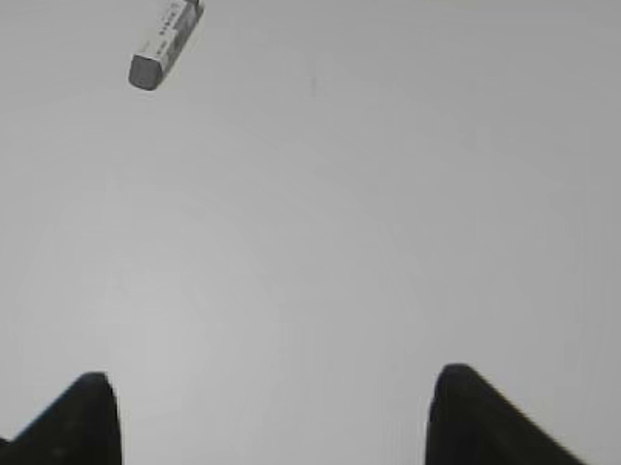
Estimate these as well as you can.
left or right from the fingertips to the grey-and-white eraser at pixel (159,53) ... left
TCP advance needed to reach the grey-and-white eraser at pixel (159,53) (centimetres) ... 31.9
